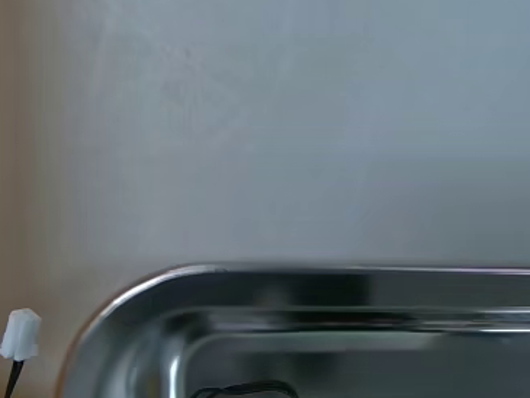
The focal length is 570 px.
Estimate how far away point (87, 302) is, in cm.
17.3
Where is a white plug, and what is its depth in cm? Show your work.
Pixel: (21, 339)
Edges: (17, 361), (23, 307)
Size in pixels = √((23 - 17)² + (361 - 307)²) = 54 px
True size ≈ 1.6 cm
Distance from the camera = focal length · true size / size in pixels = 570 · 1.6 / 54 = 16.9 cm
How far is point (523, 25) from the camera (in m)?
0.180
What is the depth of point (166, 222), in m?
0.173
